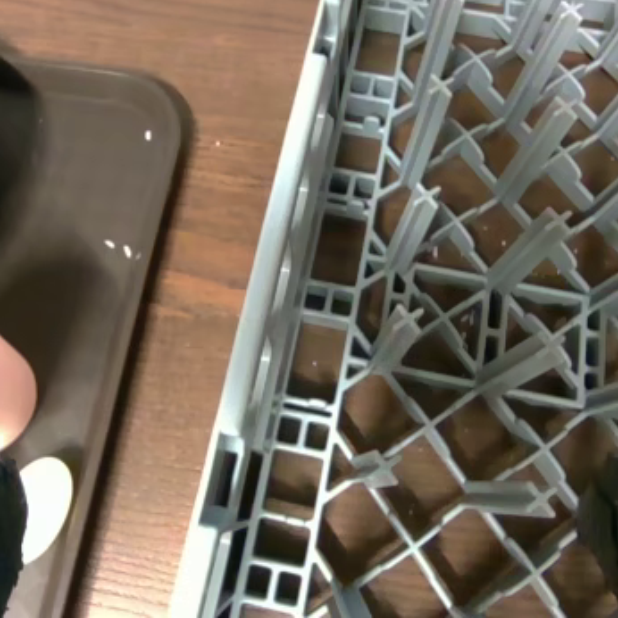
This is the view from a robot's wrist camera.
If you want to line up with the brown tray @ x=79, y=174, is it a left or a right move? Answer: left
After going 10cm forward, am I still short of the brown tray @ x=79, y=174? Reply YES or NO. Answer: YES
